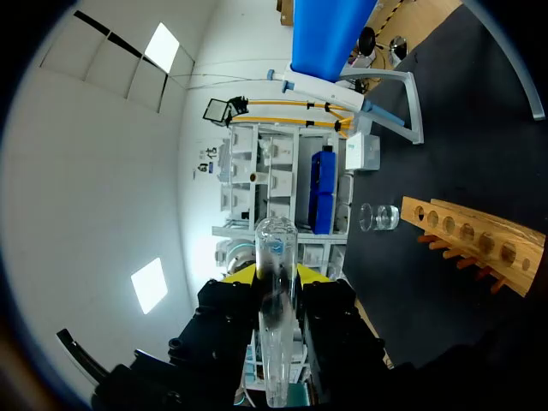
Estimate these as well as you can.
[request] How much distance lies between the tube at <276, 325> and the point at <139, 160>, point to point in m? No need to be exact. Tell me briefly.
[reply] Measured point to point, the tube at <276, 325> and the point at <139, 160> are 2.2 meters apart.
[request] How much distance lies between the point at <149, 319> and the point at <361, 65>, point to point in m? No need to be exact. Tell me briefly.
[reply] Measured point to point, the point at <149, 319> and the point at <361, 65> are 4.3 meters apart.
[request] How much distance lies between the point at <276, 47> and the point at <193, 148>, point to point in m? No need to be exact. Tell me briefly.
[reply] Measured point to point, the point at <276, 47> and the point at <193, 148> are 2.0 meters apart.
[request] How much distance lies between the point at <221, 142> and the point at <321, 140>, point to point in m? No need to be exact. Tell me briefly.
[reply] Measured point to point, the point at <221, 142> and the point at <321, 140> are 1.3 meters apart.
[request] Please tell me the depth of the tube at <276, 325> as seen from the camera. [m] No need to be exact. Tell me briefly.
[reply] The camera is separated from the tube at <276, 325> by 0.1 meters.
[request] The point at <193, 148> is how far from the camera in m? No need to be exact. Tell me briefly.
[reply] The estimated depth of the point at <193, 148> from the camera is 2.3 meters.
